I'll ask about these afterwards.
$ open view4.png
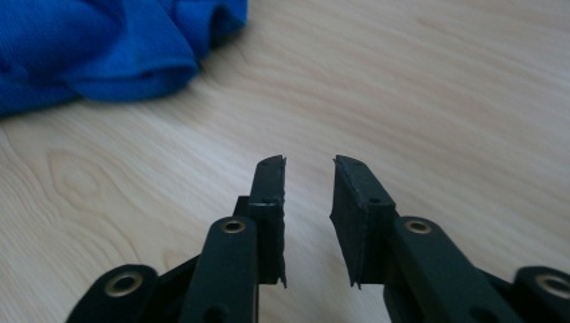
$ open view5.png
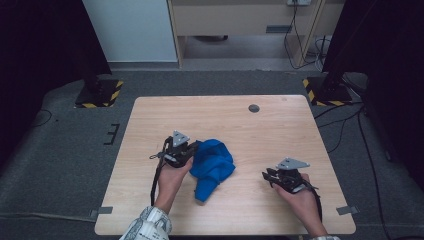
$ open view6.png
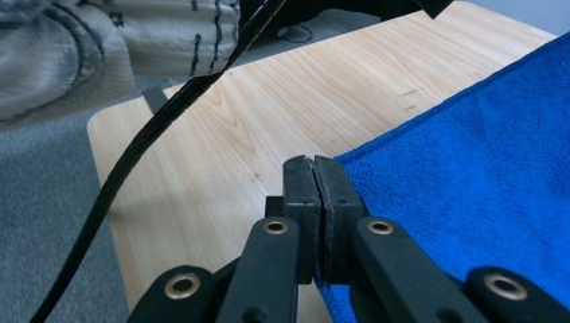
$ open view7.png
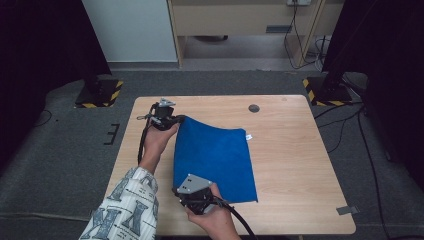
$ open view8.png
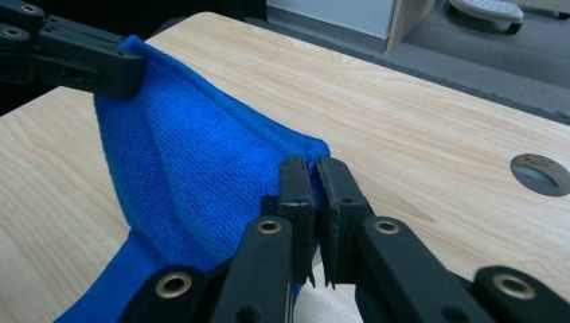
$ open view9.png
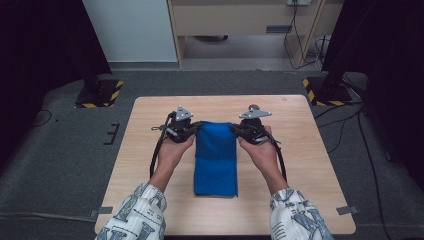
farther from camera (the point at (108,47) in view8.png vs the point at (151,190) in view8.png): The point at (151,190) in view8.png.
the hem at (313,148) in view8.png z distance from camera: 113 mm.
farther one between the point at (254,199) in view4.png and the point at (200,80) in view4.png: The point at (200,80) in view4.png.
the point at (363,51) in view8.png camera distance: 1469 mm.
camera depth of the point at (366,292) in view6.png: 66 mm.
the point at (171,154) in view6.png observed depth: 267 mm.
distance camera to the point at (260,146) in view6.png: 273 mm.
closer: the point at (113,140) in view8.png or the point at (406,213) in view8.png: The point at (113,140) in view8.png.
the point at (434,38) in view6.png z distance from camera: 410 mm.
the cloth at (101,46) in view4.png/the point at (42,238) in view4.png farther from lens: The cloth at (101,46) in view4.png.
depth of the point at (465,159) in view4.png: 147 mm.
